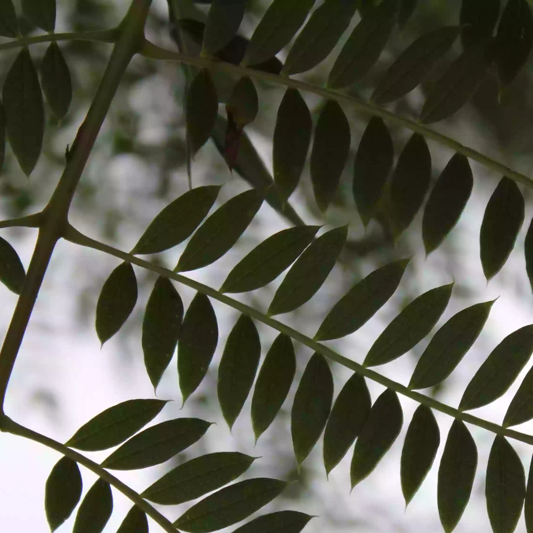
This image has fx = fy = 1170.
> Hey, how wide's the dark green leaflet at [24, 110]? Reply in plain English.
0.7 centimetres, roughly.
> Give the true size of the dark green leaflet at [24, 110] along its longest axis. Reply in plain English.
About 2.2 centimetres.
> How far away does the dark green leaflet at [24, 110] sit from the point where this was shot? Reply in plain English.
I'd estimate 20.4 centimetres.
